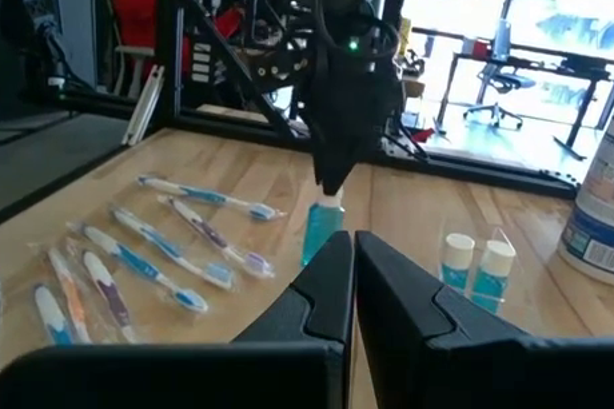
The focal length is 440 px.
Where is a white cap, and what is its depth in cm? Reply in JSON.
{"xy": [459, 243], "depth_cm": 33.9}
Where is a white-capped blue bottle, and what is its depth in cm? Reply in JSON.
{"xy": [326, 214], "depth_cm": 41.5}
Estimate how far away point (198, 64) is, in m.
1.824
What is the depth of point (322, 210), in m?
0.415
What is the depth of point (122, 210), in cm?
47.3
